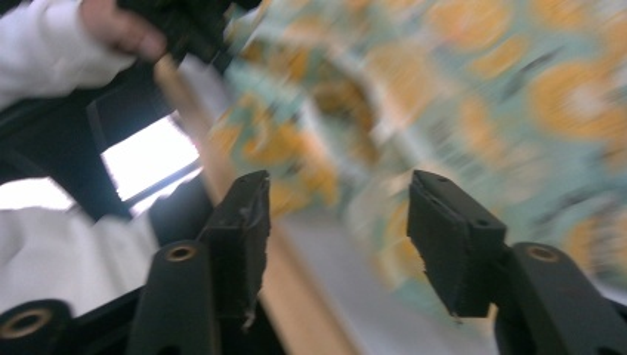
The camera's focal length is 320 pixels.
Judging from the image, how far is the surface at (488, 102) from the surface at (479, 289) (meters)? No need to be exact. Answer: 0.15 meters
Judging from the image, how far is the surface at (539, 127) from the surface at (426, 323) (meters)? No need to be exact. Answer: 0.12 meters
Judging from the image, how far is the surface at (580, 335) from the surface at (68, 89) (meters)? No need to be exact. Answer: 0.47 meters
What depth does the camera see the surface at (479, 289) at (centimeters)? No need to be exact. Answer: 7 centimeters
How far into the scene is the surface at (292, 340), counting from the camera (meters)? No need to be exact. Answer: 0.18 meters
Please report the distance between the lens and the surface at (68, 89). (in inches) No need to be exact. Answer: 14 inches
